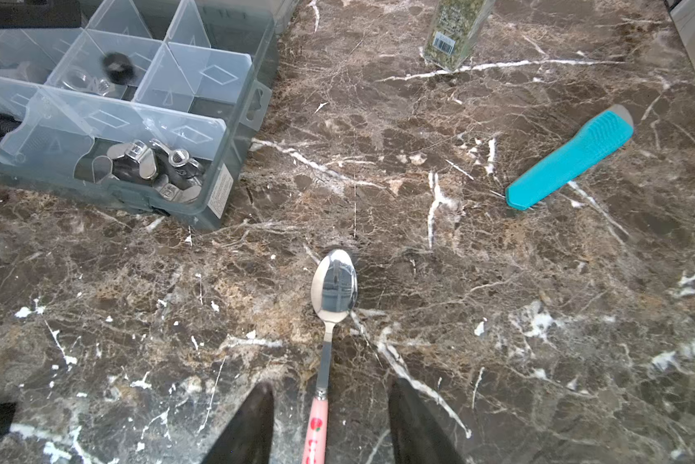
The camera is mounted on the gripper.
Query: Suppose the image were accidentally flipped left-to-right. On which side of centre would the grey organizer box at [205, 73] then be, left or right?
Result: Right
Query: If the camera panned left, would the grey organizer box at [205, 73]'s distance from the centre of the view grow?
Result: No
